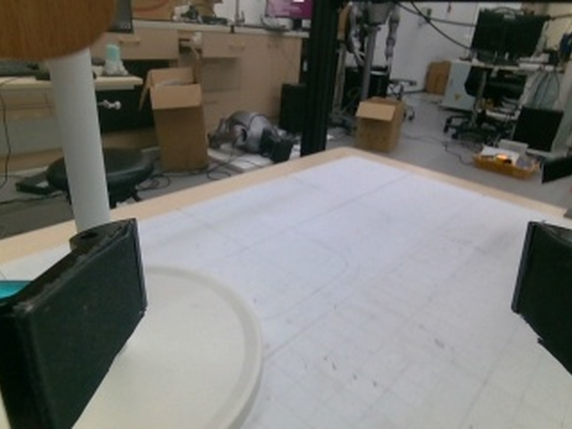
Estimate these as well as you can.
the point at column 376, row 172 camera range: 679 mm
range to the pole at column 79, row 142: 201 mm
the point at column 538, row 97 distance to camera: 3557 mm
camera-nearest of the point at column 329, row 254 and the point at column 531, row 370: The point at column 531, row 370
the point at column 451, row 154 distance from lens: 3294 mm
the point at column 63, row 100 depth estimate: 192 mm
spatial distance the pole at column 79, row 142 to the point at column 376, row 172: 548 mm
